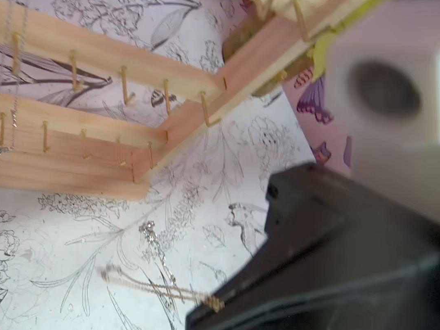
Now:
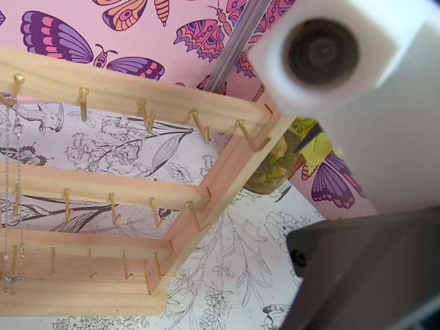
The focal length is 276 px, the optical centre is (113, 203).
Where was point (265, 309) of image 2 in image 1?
[231, 206]
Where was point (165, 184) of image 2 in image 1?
[182, 66]
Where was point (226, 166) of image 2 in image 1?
[256, 55]
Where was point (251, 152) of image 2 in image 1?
[294, 41]
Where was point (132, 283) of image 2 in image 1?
[119, 169]
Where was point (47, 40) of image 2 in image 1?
out of view
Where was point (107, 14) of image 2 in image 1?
out of view
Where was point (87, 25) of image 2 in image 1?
out of view
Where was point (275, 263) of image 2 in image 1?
[248, 166]
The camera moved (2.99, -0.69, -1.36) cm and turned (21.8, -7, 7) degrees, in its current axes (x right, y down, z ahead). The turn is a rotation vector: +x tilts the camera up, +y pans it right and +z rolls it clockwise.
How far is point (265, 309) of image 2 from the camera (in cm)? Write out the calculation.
Match in image 1: (231, 206)
Lens distortion: small, but non-square pixels can throw off triangulation
Depth ≈ 42.7 cm
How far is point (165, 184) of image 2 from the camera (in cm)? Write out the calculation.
Match in image 1: (182, 66)
Lens distortion: small, but non-square pixels can throw off triangulation
Depth ≈ 26.6 cm
